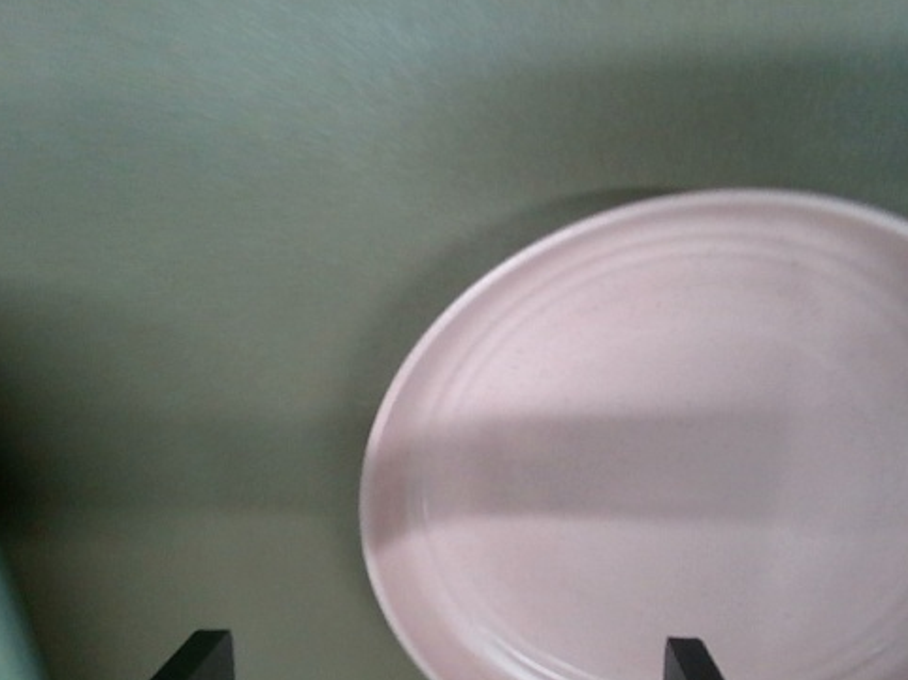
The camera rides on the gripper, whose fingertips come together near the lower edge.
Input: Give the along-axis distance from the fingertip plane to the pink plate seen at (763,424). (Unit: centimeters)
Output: 5.7 cm
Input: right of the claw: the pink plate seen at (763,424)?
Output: Yes
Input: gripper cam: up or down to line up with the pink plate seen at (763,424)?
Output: Up
